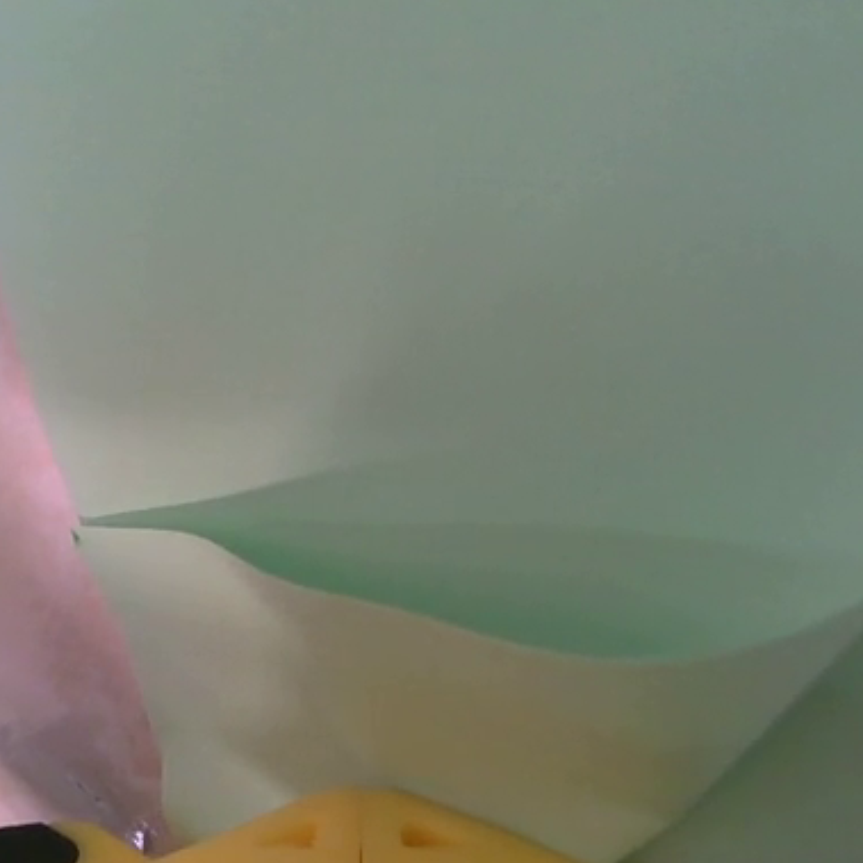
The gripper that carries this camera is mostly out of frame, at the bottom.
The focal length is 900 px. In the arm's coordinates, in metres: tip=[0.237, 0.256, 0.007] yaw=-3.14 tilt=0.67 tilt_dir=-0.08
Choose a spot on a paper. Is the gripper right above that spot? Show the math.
Paper: at (545, 281)
Spot straight below the gripper: (369, 833)
Offset right in the image ≈ 0.017 m
Offset up in the image ≈ 0.060 m
Image right, in the arm's axes = (cos(yaw), sin(yaw)) = (cos(-3.14), sin(-3.14)) = (-1.000, -0.002)
Image up, in the arm's axes = (-sin(yaw), cos(yaw)) = (0.002, -1.000)
Move = offset right × image right + offset up × image up = 0.017 × (-1.000, -0.002) + 0.060 × (0.002, -1.000) = (-0.017, -0.060) m
Target = tip + move = (0.237, 0.256) + (-0.017, -0.060) = (0.220, 0.196) m
Distance to move = √((-0.017)² + (-0.060)²) = 0.062 m
Lined up (within 0.02 m)? 0.062 ≥ 0.02, so no
